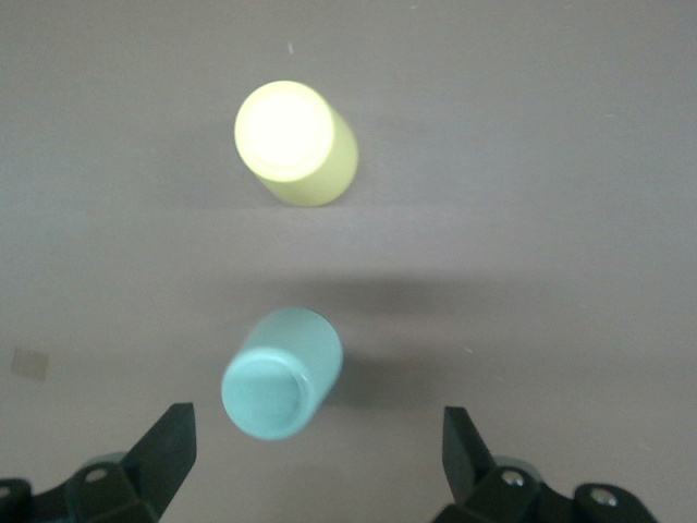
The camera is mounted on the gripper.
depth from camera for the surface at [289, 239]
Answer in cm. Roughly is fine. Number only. 32
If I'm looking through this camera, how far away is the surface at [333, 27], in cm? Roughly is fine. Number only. 31
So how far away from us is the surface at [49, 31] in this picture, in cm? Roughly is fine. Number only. 32
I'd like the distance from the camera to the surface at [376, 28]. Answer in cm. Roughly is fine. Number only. 31
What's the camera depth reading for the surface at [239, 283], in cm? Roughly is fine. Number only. 33
